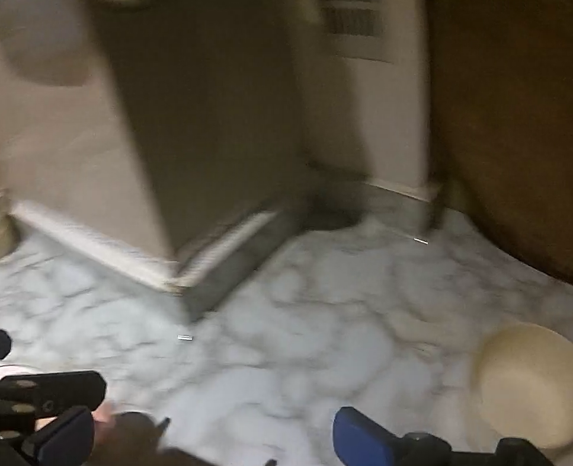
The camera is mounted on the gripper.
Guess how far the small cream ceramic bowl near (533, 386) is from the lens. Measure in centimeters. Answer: 32.5 cm.
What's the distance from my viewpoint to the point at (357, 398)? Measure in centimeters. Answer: 35.2 cm.
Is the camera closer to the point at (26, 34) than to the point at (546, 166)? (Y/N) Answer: Y.
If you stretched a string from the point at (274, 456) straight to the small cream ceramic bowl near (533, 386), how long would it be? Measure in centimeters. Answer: 23.3 cm.
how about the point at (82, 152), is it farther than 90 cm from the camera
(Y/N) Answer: N.
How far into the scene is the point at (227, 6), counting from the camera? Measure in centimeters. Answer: 37.7 cm.
